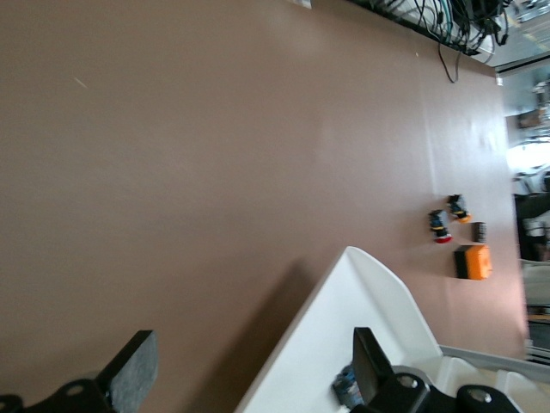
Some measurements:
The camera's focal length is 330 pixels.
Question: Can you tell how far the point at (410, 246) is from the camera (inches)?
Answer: Roughly 28.9 inches.

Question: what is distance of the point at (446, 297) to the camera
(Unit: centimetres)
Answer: Roughly 85.1 centimetres.

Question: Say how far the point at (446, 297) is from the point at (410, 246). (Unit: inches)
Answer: Roughly 9.2 inches.

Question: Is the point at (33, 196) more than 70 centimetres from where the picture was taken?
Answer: No.

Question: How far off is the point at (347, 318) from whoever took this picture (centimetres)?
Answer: Roughly 43.9 centimetres.

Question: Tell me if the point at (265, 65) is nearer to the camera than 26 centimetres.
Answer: No.

